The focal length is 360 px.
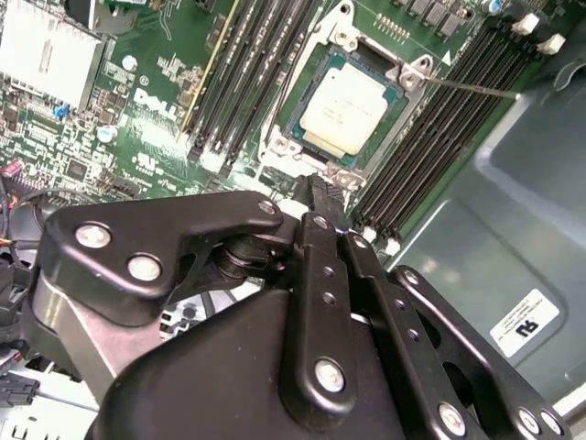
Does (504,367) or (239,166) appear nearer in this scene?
(504,367)

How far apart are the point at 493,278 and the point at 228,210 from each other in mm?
149

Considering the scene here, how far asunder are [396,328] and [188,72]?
184mm

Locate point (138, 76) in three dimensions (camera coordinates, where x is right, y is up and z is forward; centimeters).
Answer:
(-8.8, 8.1, 20.7)

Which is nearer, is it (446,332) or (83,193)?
(446,332)

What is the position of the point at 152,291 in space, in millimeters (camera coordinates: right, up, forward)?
(-26, -14, 67)

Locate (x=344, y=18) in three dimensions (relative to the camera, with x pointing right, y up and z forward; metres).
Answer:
(0.029, 0.108, 0.196)

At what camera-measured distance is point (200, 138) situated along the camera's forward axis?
0.21 m

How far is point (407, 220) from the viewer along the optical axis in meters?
0.26

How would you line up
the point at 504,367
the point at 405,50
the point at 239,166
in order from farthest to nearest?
the point at 239,166, the point at 405,50, the point at 504,367

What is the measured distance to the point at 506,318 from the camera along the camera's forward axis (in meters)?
0.17

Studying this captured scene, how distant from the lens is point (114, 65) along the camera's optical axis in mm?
204

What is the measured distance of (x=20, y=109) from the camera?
0.21 meters

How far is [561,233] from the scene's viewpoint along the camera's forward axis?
16.1cm

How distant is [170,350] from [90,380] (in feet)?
0.06

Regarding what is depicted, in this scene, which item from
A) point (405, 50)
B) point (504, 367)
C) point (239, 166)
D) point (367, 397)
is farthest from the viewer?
point (239, 166)

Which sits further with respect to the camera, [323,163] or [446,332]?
[323,163]

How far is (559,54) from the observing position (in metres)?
0.21

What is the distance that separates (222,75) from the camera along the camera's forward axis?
8.09 inches

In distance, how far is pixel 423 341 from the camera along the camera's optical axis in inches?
3.43

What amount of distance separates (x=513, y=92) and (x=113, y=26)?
221mm

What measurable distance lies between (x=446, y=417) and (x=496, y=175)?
0.19 m

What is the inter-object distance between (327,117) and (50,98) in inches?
6.35
